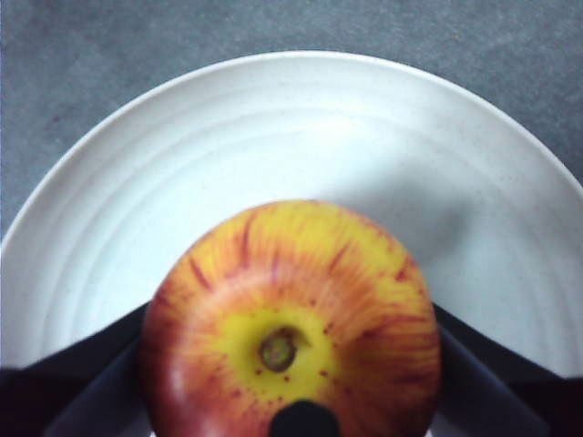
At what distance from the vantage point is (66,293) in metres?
0.14

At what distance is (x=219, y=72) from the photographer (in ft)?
0.46

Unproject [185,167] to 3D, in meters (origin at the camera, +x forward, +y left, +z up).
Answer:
(0.150, 0.041, 0.018)

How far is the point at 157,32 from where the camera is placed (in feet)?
0.52

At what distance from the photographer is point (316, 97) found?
144 mm

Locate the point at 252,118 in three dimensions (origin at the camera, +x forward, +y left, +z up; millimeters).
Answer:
(149, 17, 36)

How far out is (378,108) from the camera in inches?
5.65

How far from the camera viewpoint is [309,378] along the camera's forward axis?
77 millimetres

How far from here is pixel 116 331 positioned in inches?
3.74

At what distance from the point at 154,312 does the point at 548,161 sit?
0.13 metres

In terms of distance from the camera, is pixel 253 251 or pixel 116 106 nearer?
pixel 253 251

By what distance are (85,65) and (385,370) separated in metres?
0.15

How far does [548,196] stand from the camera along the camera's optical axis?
13.7 centimetres

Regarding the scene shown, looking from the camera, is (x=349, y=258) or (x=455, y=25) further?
(x=455, y=25)

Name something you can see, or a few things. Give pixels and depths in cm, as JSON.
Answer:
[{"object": "yellow plate", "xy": [274, 119], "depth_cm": 14.9}, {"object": "apple", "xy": [291, 319], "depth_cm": 8.0}]

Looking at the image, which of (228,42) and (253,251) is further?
(228,42)

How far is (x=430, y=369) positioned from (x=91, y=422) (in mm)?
66

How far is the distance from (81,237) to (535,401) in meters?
0.14
